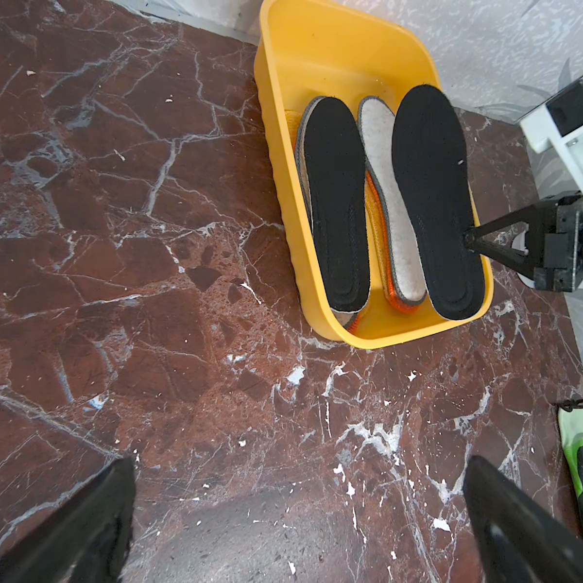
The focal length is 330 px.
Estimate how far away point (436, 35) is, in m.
0.472
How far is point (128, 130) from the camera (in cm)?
30.7
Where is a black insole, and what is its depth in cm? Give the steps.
Pixel: (427, 150)
Edges: (406, 207), (470, 198)
Size in the image = √((470 - 406)² + (207 - 198)²) = 65 px
True size ≈ 6.8 cm
Depth = focal length × true size / size in the image = 330 × 6.8 / 65 = 34.5 cm
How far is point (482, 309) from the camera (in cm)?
37.0
